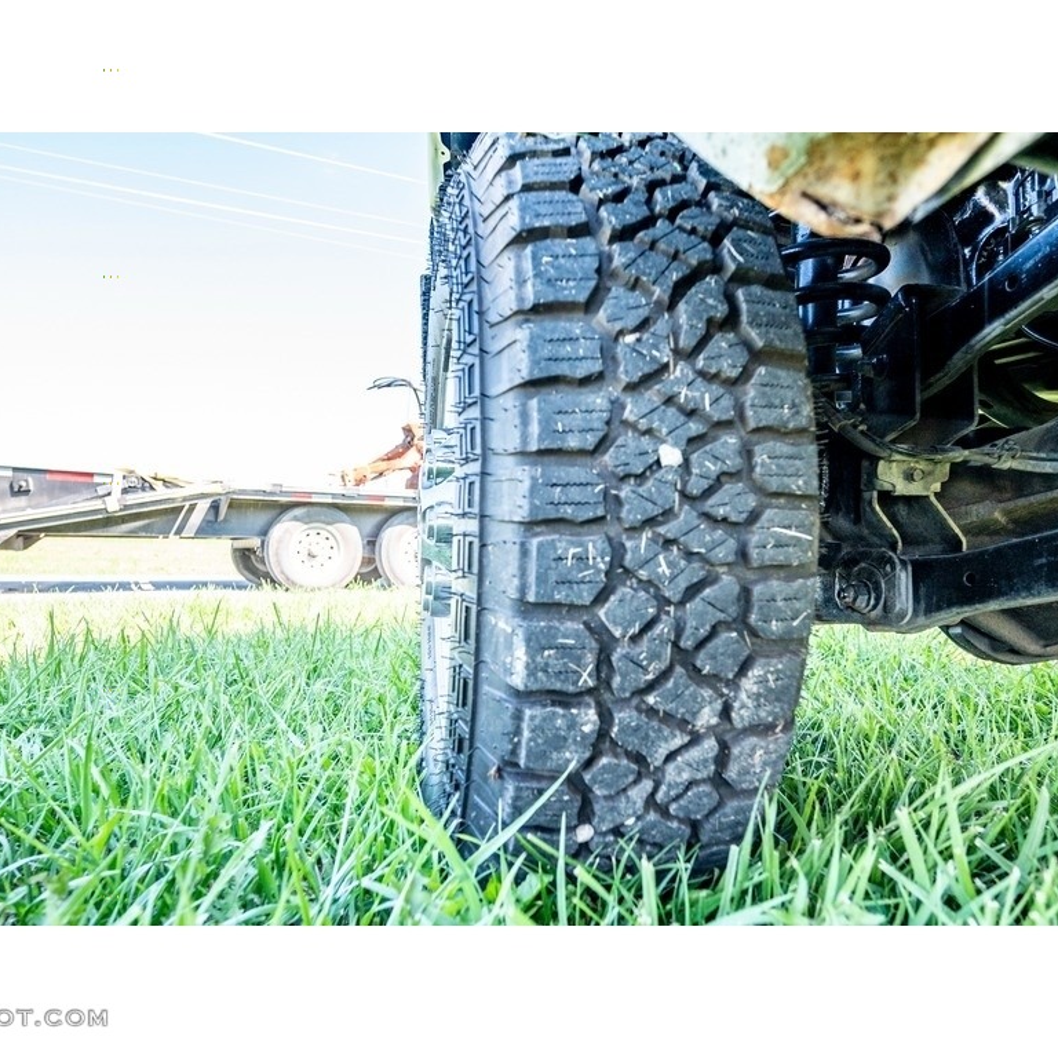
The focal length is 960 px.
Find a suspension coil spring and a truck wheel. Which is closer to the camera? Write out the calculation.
Suspension coil spring: at (836, 289), depth ≈ 107.5 cm
Truck wheel: at (612, 496), depth ≈ 89.1 cm
Comparison: 89.1 < 107.5
Closer: truck wheel
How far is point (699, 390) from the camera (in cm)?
90.9
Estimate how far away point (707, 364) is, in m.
0.907
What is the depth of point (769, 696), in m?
0.929
